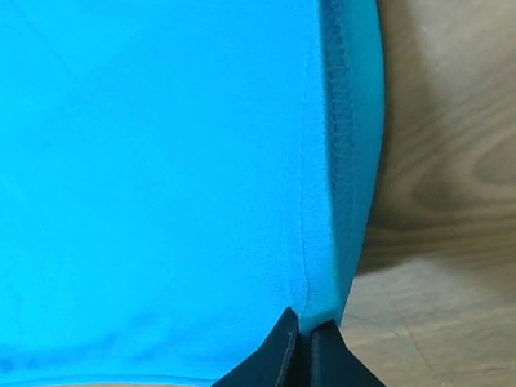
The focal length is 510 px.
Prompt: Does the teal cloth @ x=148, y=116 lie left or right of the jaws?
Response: left

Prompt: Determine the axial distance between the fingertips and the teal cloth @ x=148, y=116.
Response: 8 centimetres

